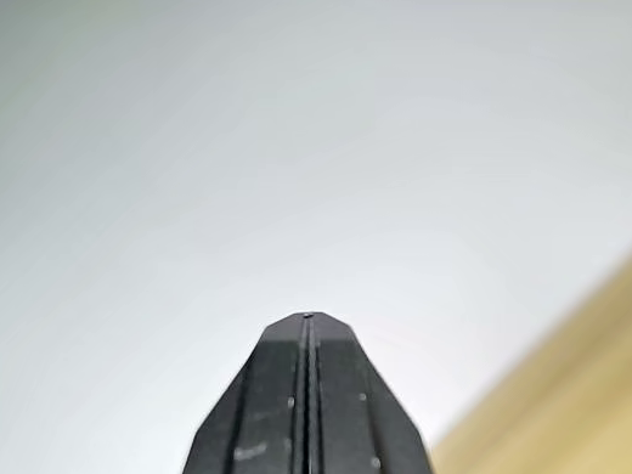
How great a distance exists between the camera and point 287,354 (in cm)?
6.9

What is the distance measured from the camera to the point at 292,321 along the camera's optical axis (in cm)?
8.1

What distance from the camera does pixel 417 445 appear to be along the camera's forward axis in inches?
2.20

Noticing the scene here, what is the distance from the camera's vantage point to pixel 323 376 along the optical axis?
0.064 meters

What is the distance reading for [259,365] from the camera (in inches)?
2.61

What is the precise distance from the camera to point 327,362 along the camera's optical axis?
67 mm

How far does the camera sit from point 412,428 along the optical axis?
57 mm

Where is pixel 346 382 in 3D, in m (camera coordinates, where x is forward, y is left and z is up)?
(0.063, -0.006, -0.026)

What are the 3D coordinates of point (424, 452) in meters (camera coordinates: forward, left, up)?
(0.056, -0.017, -0.034)

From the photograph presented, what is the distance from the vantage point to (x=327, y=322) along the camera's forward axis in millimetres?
80

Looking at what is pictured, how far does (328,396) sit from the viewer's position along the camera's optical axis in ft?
0.196
